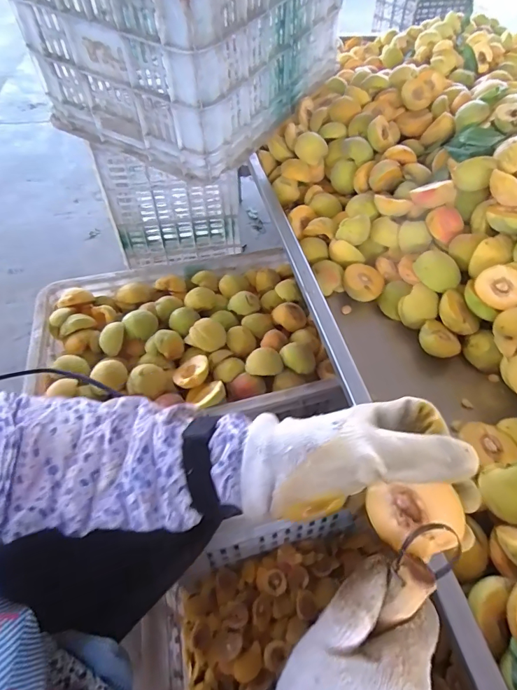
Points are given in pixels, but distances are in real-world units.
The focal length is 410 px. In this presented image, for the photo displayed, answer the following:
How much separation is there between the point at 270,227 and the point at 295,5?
738 mm

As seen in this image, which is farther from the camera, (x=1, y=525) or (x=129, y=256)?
(x=129, y=256)

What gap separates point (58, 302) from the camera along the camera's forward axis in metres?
0.772

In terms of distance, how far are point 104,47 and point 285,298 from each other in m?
0.471

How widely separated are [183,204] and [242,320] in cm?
30.7

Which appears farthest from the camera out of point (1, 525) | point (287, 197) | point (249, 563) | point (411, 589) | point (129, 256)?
point (129, 256)

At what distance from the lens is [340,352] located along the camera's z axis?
53.5 centimetres

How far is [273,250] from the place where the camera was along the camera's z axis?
903 millimetres

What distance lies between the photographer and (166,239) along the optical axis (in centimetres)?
93.4

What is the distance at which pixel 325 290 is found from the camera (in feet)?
1.948

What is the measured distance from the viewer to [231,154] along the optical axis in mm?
652

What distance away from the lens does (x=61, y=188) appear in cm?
153.8

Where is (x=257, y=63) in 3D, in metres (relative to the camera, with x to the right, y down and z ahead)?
(-0.002, -0.439, 0.610)

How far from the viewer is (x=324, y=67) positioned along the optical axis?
81.7 centimetres

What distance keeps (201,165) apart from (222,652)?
680mm

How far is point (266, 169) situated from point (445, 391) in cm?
50.7

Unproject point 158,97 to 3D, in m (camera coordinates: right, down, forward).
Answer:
(-0.142, -0.354, 0.574)

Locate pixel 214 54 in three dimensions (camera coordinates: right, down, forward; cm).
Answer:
(-5.7, -38.1, 51.8)

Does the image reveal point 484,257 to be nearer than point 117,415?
No

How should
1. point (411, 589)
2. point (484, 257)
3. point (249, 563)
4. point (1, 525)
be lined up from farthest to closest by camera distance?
point (249, 563) > point (484, 257) > point (1, 525) > point (411, 589)

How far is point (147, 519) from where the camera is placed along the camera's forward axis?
0.312 meters

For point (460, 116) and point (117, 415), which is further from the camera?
point (460, 116)

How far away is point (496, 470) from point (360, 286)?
295 mm
